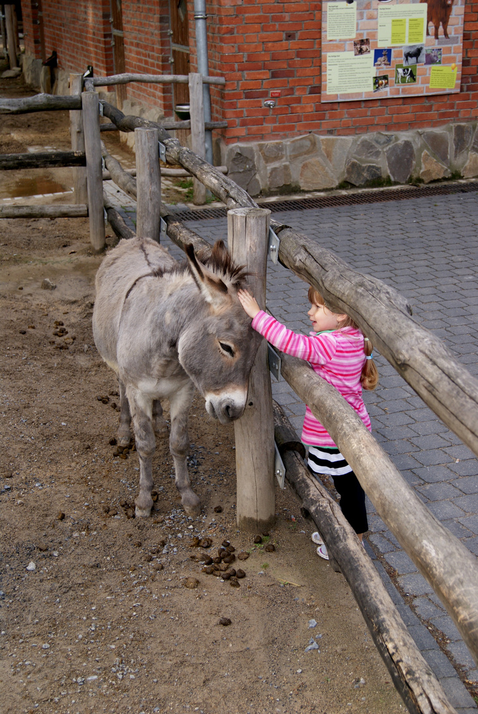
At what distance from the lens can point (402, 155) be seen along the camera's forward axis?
978 cm

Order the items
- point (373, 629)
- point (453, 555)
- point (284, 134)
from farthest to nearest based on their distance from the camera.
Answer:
1. point (284, 134)
2. point (373, 629)
3. point (453, 555)

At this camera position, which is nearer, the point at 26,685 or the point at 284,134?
the point at 26,685

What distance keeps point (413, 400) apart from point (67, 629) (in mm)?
2821

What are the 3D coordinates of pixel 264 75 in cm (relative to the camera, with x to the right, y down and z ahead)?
(33, -374, 895)

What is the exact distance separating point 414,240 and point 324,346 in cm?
532

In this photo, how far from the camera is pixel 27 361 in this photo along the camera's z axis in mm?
5414

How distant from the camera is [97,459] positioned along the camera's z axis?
4.27 metres

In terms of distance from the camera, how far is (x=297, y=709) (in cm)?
255

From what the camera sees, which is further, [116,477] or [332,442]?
[116,477]

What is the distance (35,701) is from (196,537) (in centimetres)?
120

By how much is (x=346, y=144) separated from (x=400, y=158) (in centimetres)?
88

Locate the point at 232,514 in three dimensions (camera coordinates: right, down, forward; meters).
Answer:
(-0.04, 0.88, 3.77)

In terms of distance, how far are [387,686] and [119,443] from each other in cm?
237

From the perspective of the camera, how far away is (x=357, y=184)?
9.86 m

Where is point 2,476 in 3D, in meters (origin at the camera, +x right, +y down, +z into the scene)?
(-1.39, 0.71, 3.97)

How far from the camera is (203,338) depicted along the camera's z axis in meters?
2.98

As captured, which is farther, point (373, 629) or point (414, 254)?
point (414, 254)

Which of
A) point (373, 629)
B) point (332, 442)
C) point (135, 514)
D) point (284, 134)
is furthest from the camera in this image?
point (284, 134)

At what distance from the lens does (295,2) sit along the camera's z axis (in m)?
8.73

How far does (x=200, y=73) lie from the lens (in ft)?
29.2

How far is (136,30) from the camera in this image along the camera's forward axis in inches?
453

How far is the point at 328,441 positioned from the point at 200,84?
22.0 feet
